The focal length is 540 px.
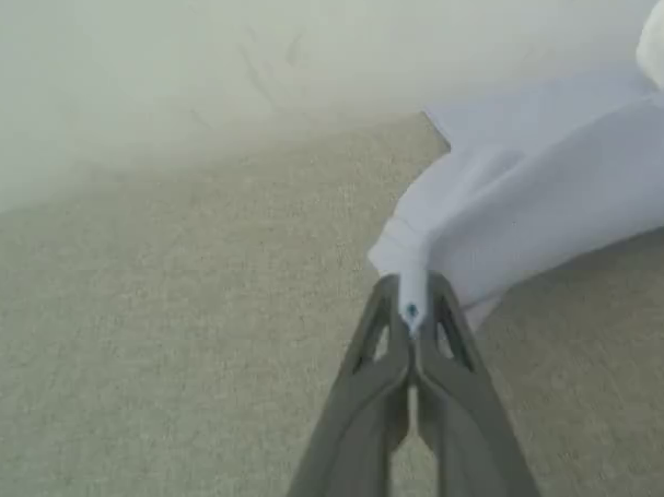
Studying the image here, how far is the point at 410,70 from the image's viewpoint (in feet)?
1.47

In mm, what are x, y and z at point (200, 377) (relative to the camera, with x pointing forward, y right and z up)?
(230, -51, -51)

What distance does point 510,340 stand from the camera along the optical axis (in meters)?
0.20

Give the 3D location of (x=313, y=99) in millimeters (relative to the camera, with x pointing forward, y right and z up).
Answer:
(467, -17, 126)

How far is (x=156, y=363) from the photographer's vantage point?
243mm

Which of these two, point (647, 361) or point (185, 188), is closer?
point (647, 361)

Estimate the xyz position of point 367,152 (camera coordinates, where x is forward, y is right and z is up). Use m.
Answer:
(0.325, 0.020, 0.057)

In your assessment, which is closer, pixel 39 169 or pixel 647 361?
pixel 647 361

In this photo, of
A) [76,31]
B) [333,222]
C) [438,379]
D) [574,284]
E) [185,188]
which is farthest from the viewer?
[76,31]

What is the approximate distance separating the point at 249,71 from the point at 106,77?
0.11m

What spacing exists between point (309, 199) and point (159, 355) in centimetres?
10.8

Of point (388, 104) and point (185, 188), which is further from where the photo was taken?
point (388, 104)

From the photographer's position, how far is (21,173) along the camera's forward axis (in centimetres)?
50.5

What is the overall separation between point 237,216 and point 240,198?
18 mm

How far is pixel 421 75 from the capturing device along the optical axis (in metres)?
0.45

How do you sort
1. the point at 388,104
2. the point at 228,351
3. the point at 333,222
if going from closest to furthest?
the point at 228,351 < the point at 333,222 < the point at 388,104

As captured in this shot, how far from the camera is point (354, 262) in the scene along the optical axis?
0.827ft

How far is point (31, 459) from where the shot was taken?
0.743 ft

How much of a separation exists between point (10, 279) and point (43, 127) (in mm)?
200

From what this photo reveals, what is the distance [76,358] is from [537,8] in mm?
396

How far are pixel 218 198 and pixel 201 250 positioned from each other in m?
0.04

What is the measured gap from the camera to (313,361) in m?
0.22

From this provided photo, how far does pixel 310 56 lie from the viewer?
0.44m
